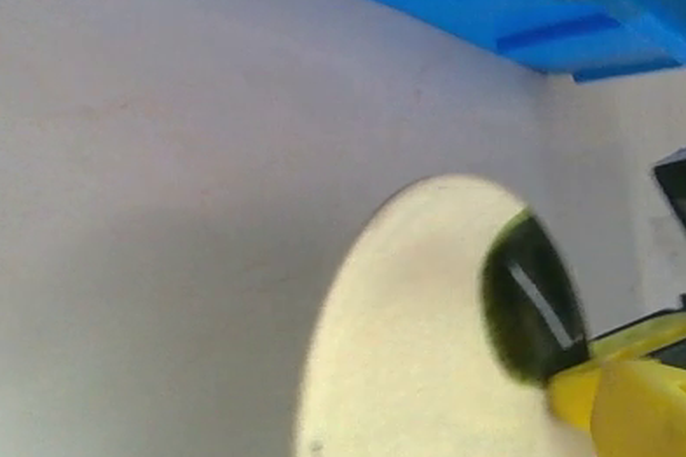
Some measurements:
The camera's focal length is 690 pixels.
Are my finger tips less than 70 millimetres off from the cream plate at pixel (428, 389)? (yes/no) No.
